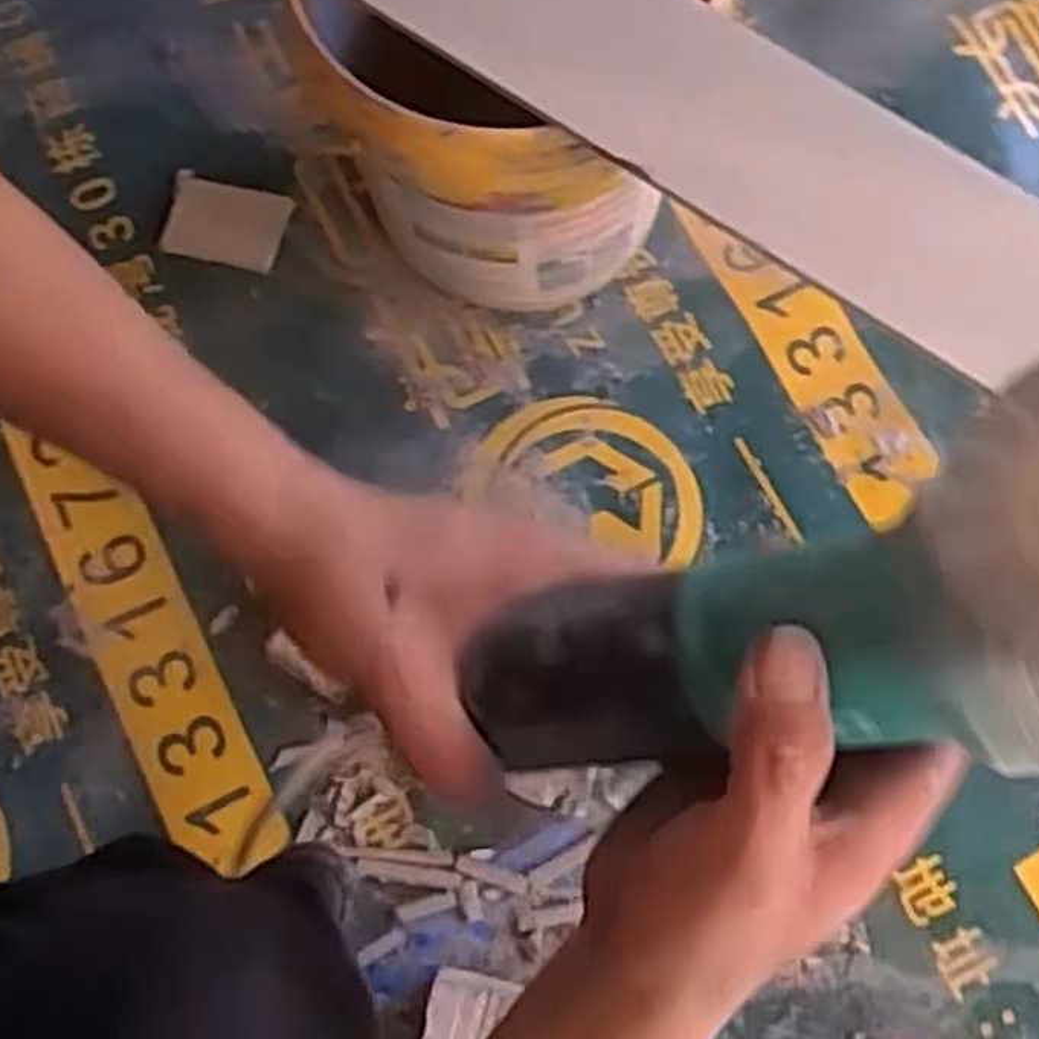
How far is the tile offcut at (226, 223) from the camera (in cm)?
83.3
